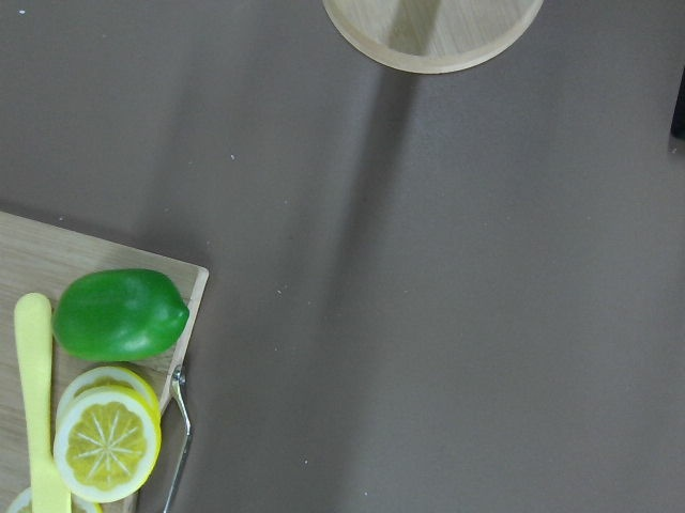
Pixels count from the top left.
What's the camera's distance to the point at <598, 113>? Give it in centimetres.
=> 30.6cm
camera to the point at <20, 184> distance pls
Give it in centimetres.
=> 32.2cm
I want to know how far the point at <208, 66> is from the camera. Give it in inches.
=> 12.7in
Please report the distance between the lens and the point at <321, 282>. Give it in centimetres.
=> 30.4cm
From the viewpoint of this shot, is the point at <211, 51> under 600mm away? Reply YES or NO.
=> YES
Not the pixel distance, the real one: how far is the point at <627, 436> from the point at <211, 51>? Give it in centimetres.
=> 34.8cm
